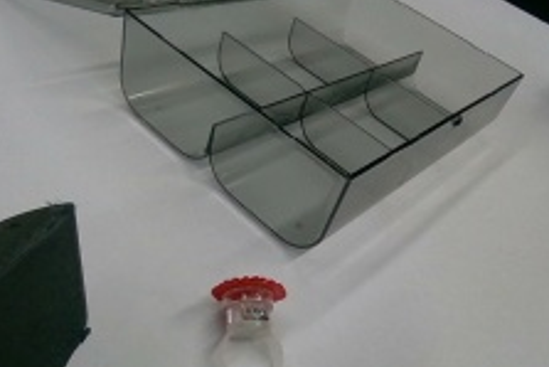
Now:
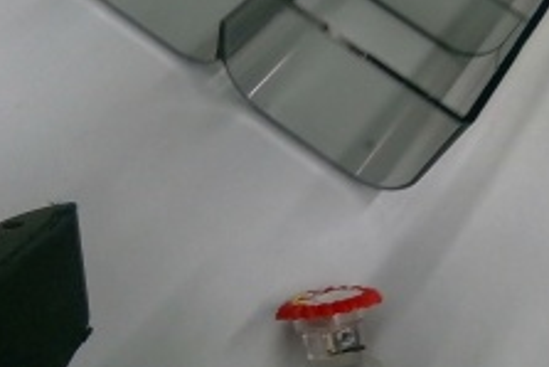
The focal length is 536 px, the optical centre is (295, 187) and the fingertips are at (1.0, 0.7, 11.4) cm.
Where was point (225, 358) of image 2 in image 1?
[168, 324]
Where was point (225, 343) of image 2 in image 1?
[170, 315]
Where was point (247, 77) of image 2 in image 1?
[223, 166]
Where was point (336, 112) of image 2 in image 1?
[278, 197]
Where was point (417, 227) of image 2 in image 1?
[324, 280]
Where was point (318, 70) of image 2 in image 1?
[274, 167]
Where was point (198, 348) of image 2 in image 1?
[149, 314]
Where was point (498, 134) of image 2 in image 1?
[392, 242]
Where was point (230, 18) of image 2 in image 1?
[221, 123]
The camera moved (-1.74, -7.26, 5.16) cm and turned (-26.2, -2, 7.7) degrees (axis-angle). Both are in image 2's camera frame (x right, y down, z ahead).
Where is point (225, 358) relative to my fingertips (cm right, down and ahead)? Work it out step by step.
In image 1: (168, 324)
Lens distortion: small
With the camera's turn undone = (168, 324) rotated by (26.2, 2, -7.7) degrees = (192, 89)
Parallax in y = 89 - 358 = -269 px
Pixels from centre = 89 - 187 = -98 px
Depth = (focal length * move down - pixels from centre * move ahead) / parallax = (536 * (-7.26) - (-98) * 5.16) / (-269) = (-3891.36 - (-505.68)) / (-269) = -3385.68 / (-269) = 12.6 cm
Right of the camera = (x - centre x) * depth / focal length = (225 - 295) * 12.6 / 536 = -1.6 cm
Down from the camera = (y - centre y) * depth / focal length = (358 - 187) * 12.6 / 536 = 4.0 cm
Offset = (right, down, depth) - fingertips = (-1.6, 4.0, 12.6) - (1.0, 0.7, 11.4) = (-2.6, 3.3, 1.2) cm
Between the fingers? no
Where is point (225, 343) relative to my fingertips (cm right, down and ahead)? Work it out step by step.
In image 1: (170, 315)
Lens distortion: small
With the camera's turn undone = (170, 315) rotated by (26.2, 2, -7.7) degrees = (192, 81)
Parallax in y = 81 - 343 = -262 px
Pixels from centre = 81 - 187 = -106 px
Depth = (focal length * move down - pixels from centre * move ahead) / parallax = (536 * (-7.26) - (-106) * 5.16) / (-262) = (-3891.36 - (-546.96)) / (-262) = -3344.4 / (-262) = 12.8 cm
Right of the camera = (x - centre x) * depth / focal length = (225 - 295) * 12.8 / 536 = -1.7 cm
Down from the camera = (y - centre y) * depth / focal length = (343 - 187) * 12.8 / 536 = 3.7 cm
Offset = (right, down, depth) - fingertips = (-1.7, 3.7, 12.8) - (1.0, 0.7, 11.4) = (-2.7, 3.0, 1.4) cm
Between the fingers? no
